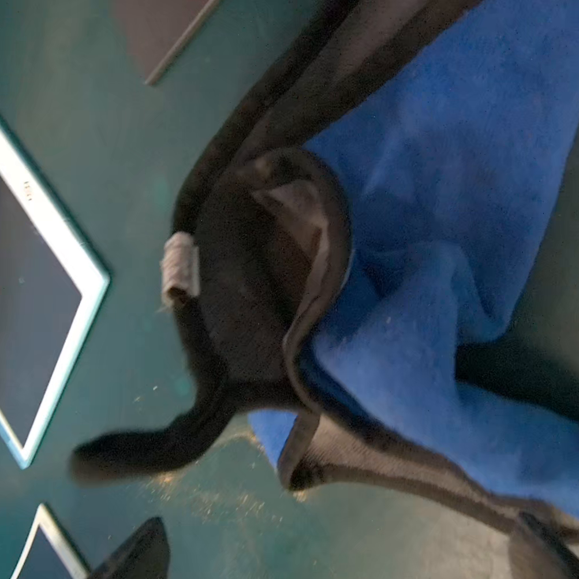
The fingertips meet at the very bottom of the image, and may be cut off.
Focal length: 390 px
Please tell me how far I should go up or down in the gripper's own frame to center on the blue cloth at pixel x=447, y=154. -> up: 76 mm
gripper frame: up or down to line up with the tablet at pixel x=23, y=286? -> down
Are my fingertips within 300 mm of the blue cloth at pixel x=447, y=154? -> yes
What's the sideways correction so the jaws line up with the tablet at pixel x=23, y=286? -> left: 259 mm
